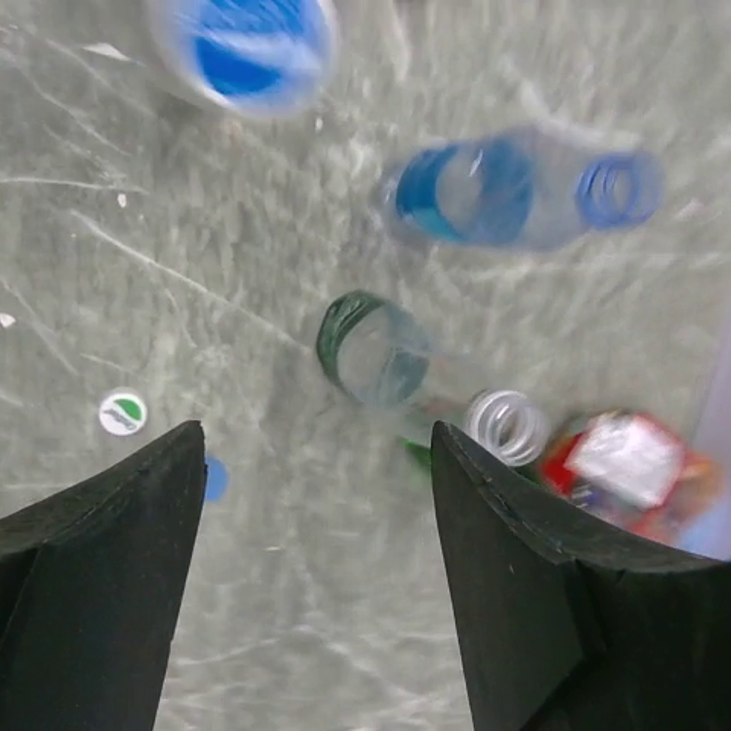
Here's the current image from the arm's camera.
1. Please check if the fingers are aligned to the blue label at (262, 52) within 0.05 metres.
No
